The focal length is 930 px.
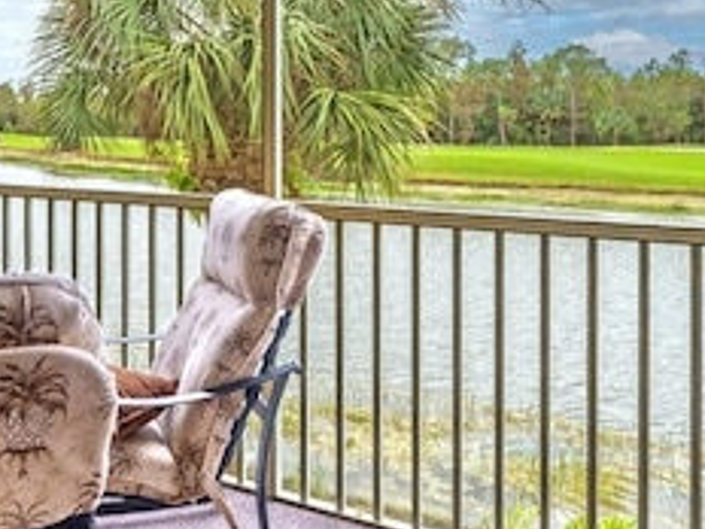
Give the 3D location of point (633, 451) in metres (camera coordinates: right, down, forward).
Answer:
(0.76, 0.51, 2.90)

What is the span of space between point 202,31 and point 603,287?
1632 mm

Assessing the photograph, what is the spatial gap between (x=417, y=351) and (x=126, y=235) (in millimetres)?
1199

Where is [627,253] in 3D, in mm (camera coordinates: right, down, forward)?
(749, -44, 2851)

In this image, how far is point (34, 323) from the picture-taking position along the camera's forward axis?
1195 millimetres

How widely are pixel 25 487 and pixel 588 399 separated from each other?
2045 millimetres

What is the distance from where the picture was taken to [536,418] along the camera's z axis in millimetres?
3019

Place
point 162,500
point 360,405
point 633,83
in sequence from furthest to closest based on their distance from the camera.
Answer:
point 360,405
point 633,83
point 162,500

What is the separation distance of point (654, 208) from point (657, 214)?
0.02 meters

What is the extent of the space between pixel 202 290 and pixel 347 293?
688 millimetres

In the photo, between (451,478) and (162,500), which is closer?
(162,500)

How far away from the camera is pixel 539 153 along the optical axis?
2.94 metres

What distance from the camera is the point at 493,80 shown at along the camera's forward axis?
2.98 metres

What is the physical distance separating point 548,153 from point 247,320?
3.68 feet

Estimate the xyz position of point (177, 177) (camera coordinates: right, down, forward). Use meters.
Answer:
(-0.67, -0.33, 3.48)

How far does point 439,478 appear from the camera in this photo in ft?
10.5

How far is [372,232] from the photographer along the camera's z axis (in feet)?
10.4

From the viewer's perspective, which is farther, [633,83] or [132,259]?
[132,259]

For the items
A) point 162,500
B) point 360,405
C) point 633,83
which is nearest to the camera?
point 162,500

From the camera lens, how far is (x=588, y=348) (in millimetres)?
2905

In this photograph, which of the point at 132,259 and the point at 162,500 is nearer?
the point at 162,500

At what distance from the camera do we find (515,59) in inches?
116

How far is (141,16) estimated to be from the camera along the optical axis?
3.48 metres
